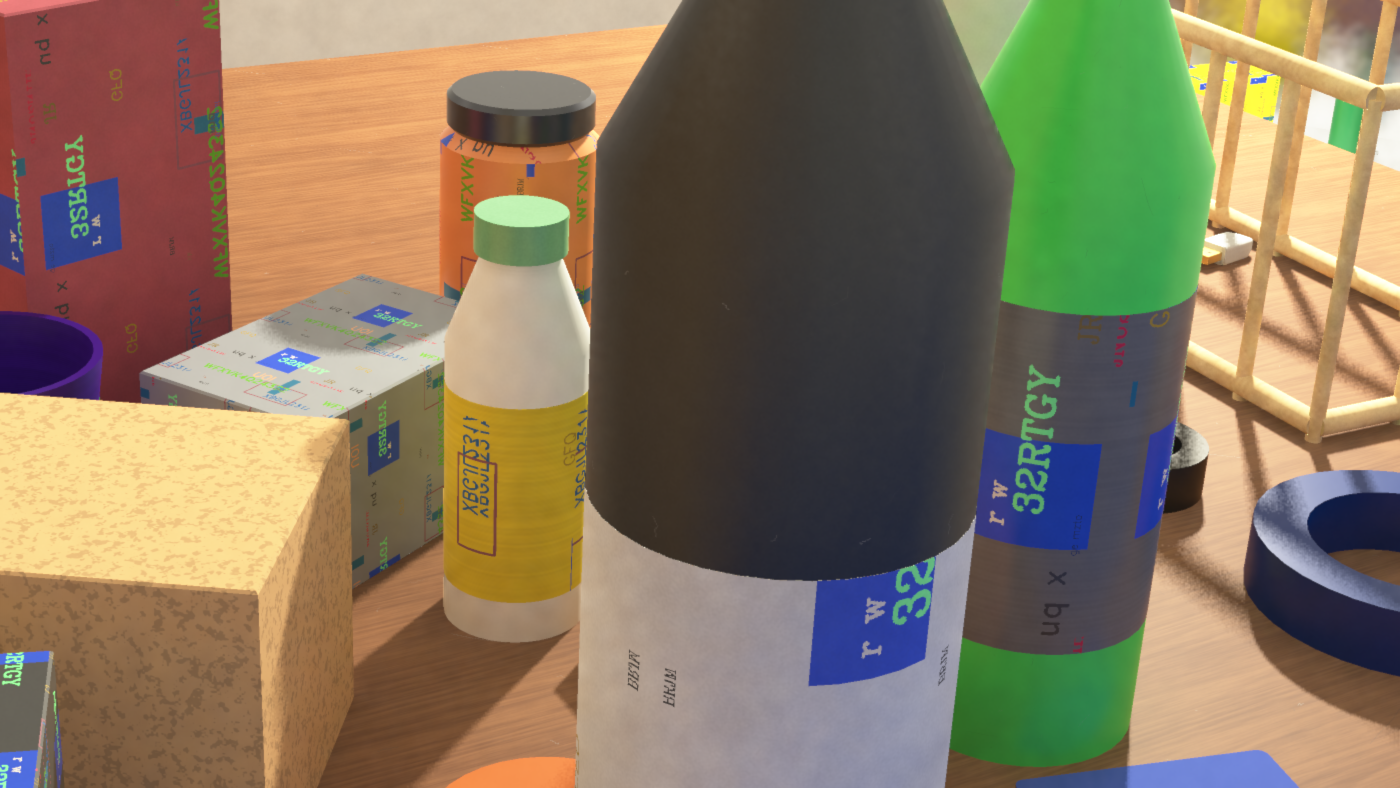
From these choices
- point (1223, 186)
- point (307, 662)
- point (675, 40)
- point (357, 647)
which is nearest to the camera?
point (675, 40)

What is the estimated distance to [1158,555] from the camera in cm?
79.8

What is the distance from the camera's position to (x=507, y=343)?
677mm

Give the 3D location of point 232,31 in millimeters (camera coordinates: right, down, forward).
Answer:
(-817, -634, 3783)

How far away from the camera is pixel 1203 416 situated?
916 millimetres

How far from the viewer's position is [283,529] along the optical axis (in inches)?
22.69

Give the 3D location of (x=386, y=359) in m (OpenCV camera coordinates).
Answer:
(-0.109, -0.012, 0.753)

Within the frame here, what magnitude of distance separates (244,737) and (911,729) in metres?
0.188

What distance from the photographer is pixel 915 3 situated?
42.5 cm

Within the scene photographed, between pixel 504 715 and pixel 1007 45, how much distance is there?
0.842 feet

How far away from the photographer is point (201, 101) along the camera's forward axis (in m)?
0.767

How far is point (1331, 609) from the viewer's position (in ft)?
2.403

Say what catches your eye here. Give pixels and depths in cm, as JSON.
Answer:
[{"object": "bottle", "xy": [516, 429], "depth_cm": 68.6}]

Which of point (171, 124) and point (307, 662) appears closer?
point (307, 662)

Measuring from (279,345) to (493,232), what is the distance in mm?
126

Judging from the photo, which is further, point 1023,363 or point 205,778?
point 1023,363

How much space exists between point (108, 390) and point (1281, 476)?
45.5 centimetres

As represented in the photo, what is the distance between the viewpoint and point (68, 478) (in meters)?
0.597
